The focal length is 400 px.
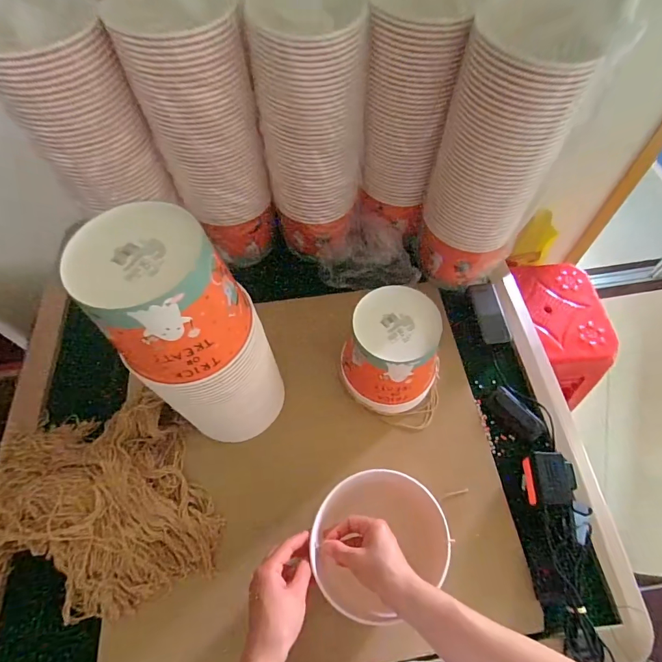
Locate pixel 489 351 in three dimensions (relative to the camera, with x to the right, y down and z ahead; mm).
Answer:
(295, 38, 724)

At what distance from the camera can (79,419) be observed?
69.0 cm

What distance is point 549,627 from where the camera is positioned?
1.705 ft

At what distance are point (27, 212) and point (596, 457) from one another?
1.964m

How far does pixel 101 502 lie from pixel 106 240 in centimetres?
37.8

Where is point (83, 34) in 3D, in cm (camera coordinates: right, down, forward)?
(-29.3, -35.2, 50.8)

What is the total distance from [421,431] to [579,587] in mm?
296

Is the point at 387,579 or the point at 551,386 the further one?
the point at 551,386

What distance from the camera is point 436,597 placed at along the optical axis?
39.3cm

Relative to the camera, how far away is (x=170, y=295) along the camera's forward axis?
36.4 centimetres

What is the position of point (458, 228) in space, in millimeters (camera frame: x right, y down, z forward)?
(225, -179, 698)

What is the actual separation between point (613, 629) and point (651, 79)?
3.967 feet

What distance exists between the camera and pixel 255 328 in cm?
52.0

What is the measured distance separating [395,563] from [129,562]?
1.232 feet

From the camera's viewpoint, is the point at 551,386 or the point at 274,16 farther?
the point at 551,386

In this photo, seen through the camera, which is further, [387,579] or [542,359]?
[542,359]

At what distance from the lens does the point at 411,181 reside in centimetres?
69.4

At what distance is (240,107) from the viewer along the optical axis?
596mm

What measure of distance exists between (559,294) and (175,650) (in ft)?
3.449

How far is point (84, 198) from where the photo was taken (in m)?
0.647

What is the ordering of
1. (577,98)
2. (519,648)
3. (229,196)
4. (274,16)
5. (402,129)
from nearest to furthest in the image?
1. (519,648)
2. (577,98)
3. (274,16)
4. (402,129)
5. (229,196)

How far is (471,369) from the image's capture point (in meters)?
0.725

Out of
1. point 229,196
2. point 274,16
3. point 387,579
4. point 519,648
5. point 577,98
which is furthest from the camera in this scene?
point 229,196
